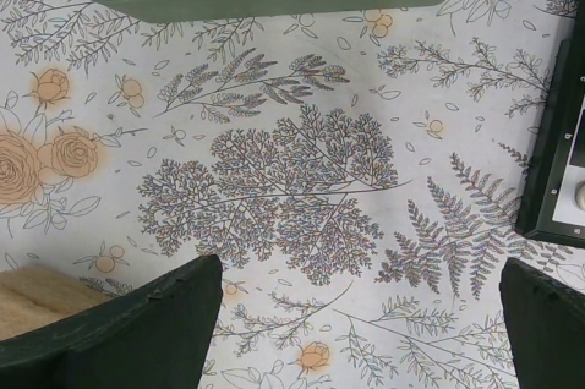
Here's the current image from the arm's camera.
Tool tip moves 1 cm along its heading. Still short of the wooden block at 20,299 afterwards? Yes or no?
Yes
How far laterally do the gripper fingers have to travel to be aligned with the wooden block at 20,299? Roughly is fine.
Around 17 cm to the left.
